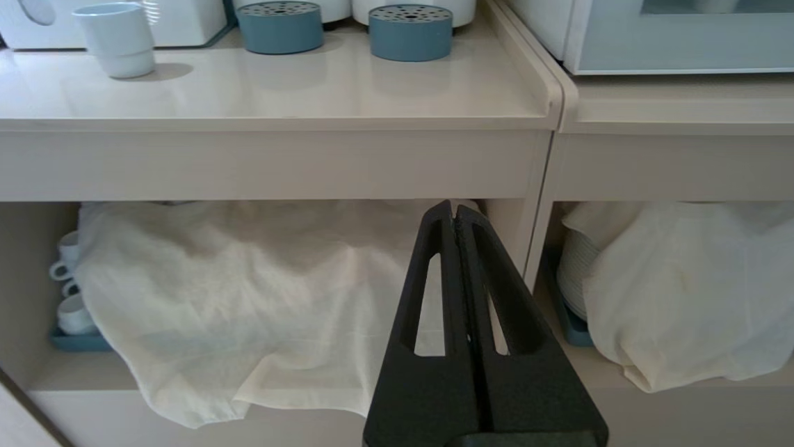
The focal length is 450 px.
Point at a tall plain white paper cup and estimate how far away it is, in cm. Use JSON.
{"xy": [112, 22], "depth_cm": 51.8}
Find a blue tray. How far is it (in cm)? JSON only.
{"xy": [576, 334], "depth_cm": 84.2}
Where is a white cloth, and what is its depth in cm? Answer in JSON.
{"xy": [242, 290], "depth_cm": 75.2}
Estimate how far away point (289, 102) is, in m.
0.50
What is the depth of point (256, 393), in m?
0.76
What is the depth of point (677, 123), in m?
0.47
